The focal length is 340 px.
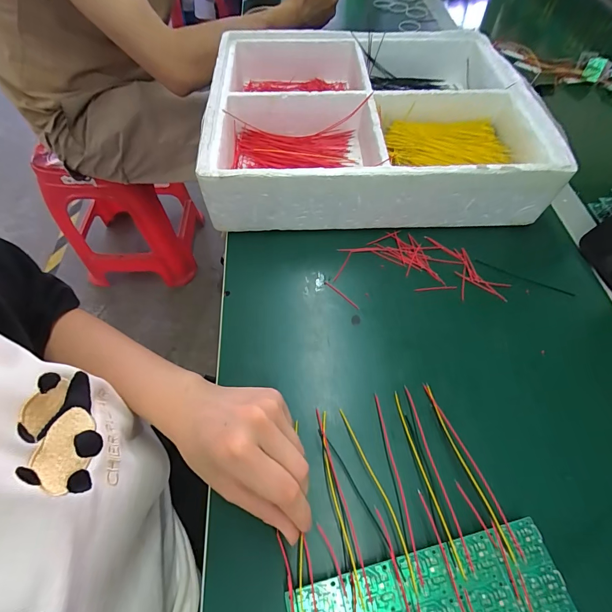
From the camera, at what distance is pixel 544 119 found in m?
0.371

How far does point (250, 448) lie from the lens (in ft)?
0.673

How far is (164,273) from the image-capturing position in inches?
46.90

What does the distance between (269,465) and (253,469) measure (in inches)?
0.41

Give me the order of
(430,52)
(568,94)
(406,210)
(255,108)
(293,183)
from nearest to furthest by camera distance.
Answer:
(293,183) → (406,210) → (255,108) → (430,52) → (568,94)

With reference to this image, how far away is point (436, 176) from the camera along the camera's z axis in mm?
328

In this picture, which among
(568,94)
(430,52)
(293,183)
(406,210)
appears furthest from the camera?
(568,94)

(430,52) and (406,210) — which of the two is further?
(430,52)

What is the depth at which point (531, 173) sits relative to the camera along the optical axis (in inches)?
12.95

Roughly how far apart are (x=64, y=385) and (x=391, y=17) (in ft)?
3.067

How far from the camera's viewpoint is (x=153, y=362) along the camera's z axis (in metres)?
0.292

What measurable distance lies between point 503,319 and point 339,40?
0.441 m

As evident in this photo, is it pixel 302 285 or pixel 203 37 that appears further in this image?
pixel 203 37

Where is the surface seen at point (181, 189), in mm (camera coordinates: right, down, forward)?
(-483, -452, 1308)

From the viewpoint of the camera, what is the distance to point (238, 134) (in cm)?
42.6

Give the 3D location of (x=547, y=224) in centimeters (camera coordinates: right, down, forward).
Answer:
(27.8, -9.4, 39.0)

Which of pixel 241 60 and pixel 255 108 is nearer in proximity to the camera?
pixel 255 108

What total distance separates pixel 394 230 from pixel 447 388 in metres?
0.188

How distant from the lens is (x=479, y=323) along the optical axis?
0.329 meters

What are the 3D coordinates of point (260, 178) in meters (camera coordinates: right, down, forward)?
(-0.043, -0.123, 0.325)

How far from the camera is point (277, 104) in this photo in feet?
1.356

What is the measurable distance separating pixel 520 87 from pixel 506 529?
468mm

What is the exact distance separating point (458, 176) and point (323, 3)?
51.5 centimetres
